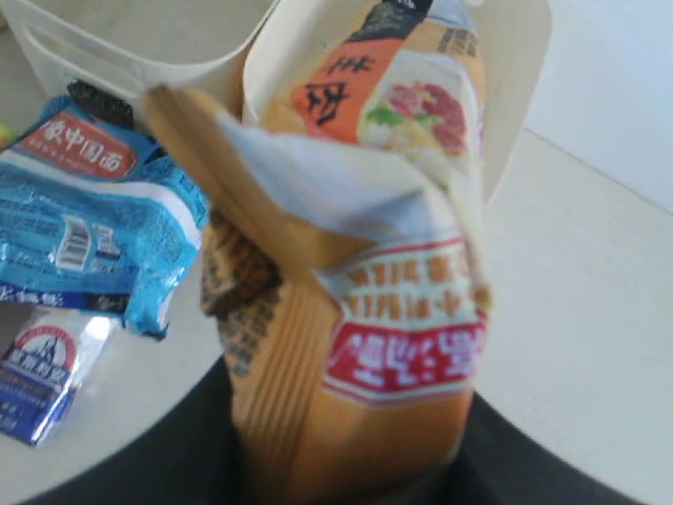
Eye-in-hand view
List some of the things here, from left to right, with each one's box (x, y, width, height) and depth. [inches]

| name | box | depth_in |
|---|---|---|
| blue noodle packet | [0, 96, 208, 242] | 11.6 |
| white plastic bin | [0, 0, 276, 114] | 17.7 |
| blue noodle packet | [0, 308, 117, 138] | 12.5 |
| white plastic bin | [243, 0, 308, 199] | 16.5 |

